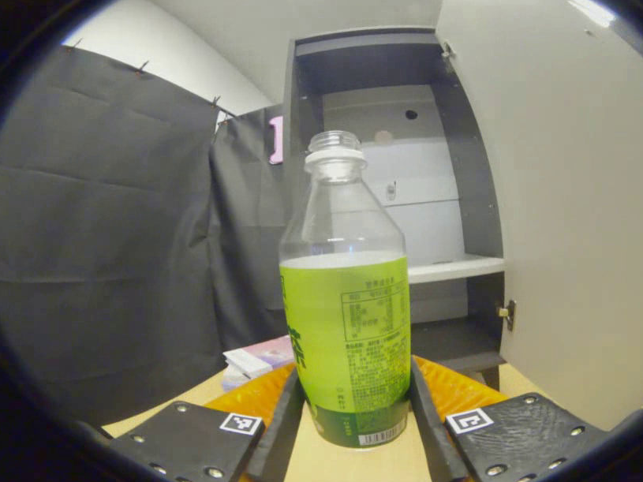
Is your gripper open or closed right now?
It is partly open, with its fingers around a bottle.

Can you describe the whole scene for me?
An uncapped plastic bottle with a green label is between your gripper's fingers, above a light wooden surface. Behind it is a tall grey cabinet with its door open and a white shelf inside. Dark fabric hangs along the left side, with a pink object near the cabinet and some printed packets or papers lower down.

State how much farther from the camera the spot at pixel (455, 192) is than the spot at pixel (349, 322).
0.196 metres

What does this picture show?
A clear plastic bottle with a bright green label stands between the gripper's fingers, in front of an open grey cabinet.

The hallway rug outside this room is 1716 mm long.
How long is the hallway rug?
1716 mm

